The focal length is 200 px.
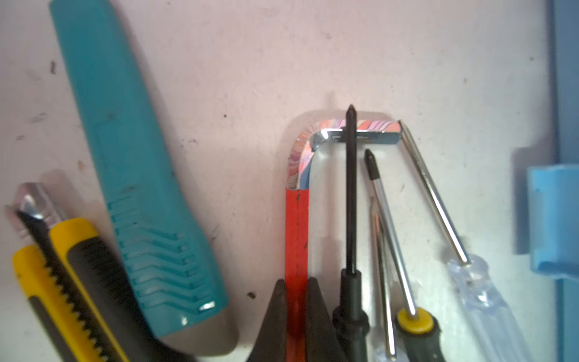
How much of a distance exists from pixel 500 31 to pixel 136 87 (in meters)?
0.17

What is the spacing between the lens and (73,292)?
3.46 inches

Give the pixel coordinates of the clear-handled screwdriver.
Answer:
[439, 204]

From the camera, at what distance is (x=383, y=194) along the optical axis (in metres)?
0.10

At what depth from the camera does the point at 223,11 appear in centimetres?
9.4

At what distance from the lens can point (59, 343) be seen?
0.08m

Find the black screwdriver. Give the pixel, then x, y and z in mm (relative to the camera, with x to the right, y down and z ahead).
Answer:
[351,188], at (26, 4, 88)

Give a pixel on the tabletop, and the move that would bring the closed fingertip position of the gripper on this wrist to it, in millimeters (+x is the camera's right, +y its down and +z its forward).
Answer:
[219, 78], offset (-33, -94, 1)

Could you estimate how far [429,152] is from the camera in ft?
0.33

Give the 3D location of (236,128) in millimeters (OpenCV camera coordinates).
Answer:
(-26, -22, 96)

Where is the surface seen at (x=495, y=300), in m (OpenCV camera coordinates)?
(0.100, 0.057, 0.099)

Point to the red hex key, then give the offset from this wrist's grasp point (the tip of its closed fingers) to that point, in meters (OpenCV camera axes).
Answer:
[297, 225], offset (0.003, -0.031, -0.006)

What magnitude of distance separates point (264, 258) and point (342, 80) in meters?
0.09

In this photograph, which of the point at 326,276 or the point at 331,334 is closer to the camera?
the point at 331,334

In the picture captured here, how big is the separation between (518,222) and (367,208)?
0.08 metres

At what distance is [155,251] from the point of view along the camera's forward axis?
83mm

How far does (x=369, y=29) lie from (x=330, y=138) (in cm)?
5.4

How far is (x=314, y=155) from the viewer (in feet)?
0.32

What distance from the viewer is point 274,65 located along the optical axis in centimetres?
9.6
